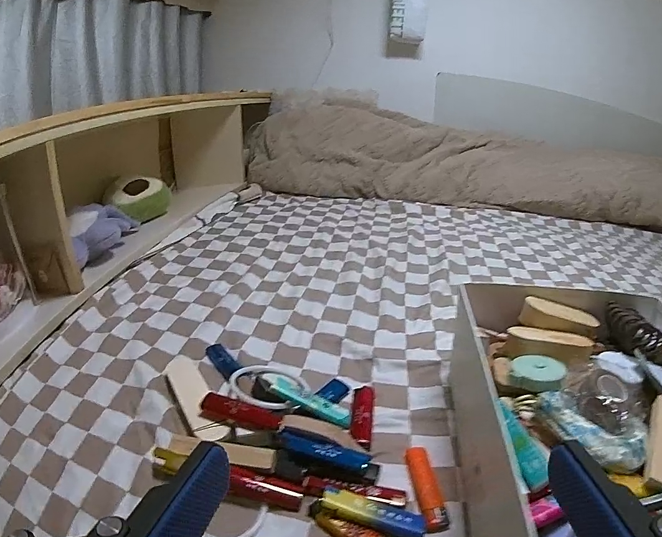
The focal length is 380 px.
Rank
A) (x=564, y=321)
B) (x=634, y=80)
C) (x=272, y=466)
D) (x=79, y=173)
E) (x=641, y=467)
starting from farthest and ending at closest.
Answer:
(x=634, y=80) → (x=79, y=173) → (x=564, y=321) → (x=272, y=466) → (x=641, y=467)

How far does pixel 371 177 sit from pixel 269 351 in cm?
73.3

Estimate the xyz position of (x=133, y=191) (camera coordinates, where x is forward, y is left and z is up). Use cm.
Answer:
(81.4, 46.9, 19.8)

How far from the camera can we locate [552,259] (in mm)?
697

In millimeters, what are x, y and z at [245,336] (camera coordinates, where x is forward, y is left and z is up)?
(472, 110, -84)

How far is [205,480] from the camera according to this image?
0.09 meters

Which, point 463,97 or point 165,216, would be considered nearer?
point 165,216

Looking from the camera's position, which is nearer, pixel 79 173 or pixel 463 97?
pixel 79 173

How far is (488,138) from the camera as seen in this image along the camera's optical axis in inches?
43.53

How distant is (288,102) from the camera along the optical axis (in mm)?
1219

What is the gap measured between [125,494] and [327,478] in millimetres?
177

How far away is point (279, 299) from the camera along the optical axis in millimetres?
564

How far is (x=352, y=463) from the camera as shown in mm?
273

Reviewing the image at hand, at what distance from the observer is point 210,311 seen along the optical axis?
52.6cm

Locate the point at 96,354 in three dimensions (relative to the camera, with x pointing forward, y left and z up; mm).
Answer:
(417, 304, -94)

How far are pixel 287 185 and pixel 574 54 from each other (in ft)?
3.70

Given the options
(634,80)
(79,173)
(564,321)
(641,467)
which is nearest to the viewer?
(641,467)

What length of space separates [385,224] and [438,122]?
630 millimetres

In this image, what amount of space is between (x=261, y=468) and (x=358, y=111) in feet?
3.49

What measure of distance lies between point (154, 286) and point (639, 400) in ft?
2.15

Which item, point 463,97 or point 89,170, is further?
point 463,97

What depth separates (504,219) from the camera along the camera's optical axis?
94.3 cm

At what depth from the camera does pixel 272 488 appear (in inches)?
10.01
